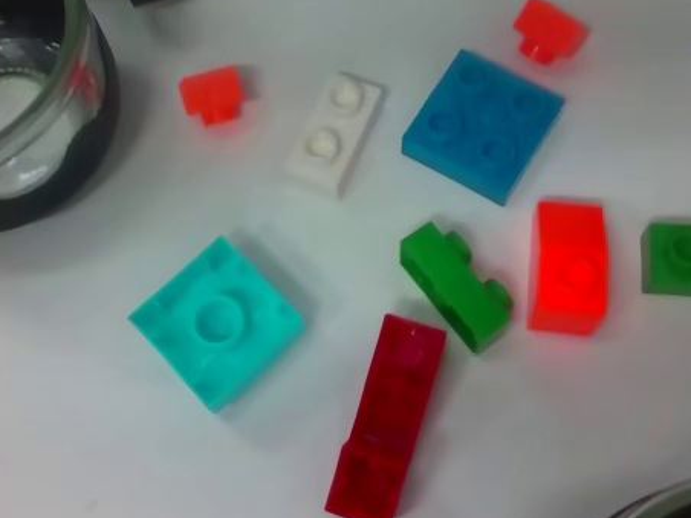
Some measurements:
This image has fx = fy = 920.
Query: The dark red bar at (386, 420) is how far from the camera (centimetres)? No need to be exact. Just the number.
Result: 22
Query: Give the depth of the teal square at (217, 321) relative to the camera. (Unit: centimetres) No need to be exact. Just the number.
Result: 23
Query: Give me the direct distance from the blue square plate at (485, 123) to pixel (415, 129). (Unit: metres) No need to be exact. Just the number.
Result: 0.02
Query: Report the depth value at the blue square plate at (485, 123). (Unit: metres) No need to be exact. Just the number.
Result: 0.24
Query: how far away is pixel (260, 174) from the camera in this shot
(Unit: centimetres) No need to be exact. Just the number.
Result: 25
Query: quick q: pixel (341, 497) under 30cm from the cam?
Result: Yes.
